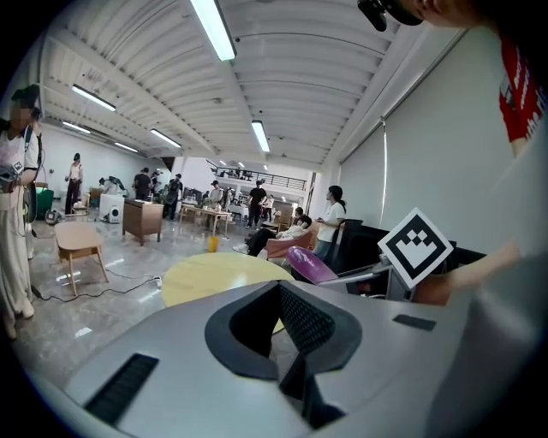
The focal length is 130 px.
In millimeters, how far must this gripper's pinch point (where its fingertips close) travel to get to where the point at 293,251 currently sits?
148

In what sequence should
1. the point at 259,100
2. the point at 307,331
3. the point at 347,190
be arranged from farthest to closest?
1. the point at 347,190
2. the point at 259,100
3. the point at 307,331

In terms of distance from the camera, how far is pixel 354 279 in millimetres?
144

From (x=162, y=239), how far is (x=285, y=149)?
3809mm

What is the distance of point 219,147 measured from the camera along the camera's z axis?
394.1 cm

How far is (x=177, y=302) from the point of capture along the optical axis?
0.308 metres

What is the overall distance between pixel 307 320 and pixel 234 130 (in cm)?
373.9

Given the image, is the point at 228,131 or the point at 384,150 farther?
the point at 228,131

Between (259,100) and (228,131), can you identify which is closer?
(259,100)

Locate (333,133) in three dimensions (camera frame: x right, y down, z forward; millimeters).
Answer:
(1207, -1752, 2278)

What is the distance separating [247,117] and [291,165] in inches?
85.05

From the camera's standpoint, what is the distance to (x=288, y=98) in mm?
1648

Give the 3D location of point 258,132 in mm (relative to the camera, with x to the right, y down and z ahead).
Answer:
(-338, -1684, 2279)

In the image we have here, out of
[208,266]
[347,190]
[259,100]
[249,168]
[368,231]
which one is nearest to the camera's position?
[368,231]

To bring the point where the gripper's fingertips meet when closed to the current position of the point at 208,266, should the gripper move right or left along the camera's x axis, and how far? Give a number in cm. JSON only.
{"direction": "left", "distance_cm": 34.0}

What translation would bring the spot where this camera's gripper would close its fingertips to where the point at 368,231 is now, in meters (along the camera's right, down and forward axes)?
(0.280, -0.009, 0.239)

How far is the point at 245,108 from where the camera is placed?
1909 mm

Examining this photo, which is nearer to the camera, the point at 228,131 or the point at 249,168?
the point at 228,131

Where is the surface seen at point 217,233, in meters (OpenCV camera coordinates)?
(-1.727, 0.474, 3.637)

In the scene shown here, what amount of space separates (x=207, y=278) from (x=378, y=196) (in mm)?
1865

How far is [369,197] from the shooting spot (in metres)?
1.552

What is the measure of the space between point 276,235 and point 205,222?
2985 mm

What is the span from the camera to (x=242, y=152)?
13.347 ft

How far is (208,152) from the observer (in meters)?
3.992

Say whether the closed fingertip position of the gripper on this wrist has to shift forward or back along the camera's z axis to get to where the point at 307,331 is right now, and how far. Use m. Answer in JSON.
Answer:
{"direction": "back", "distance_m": 0.038}

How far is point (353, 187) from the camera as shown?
83.24 inches

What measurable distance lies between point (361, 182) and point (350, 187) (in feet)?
1.375
